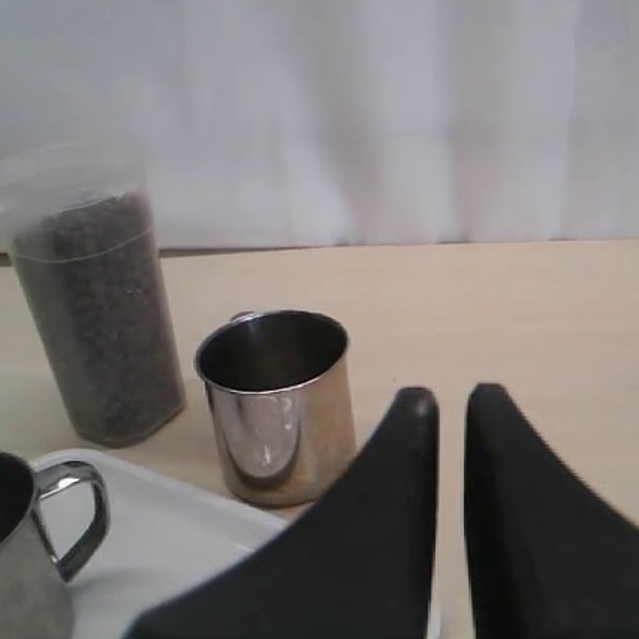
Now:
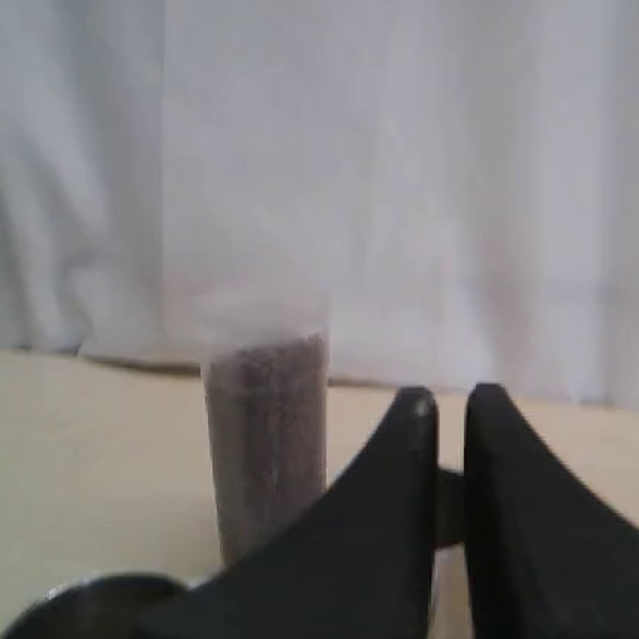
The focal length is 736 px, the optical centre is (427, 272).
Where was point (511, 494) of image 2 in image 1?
on the gripper
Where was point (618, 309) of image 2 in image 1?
[465, 143]
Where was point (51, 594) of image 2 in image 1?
out of view
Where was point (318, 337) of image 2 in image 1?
[134, 196]
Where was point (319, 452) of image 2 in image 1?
[160, 314]
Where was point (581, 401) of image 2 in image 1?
[438, 241]
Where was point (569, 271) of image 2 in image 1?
[413, 109]
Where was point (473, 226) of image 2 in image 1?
[307, 69]
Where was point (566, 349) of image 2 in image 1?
[418, 191]
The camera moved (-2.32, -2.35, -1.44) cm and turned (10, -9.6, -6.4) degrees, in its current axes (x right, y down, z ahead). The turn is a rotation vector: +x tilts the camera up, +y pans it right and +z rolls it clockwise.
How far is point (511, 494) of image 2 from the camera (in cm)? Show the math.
In image 1: it moves with the camera, so can't triangulate
Depth ~ 8.2 cm
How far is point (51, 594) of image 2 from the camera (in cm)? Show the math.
In image 1: out of view, so can't triangulate
Depth ~ 33.2 cm
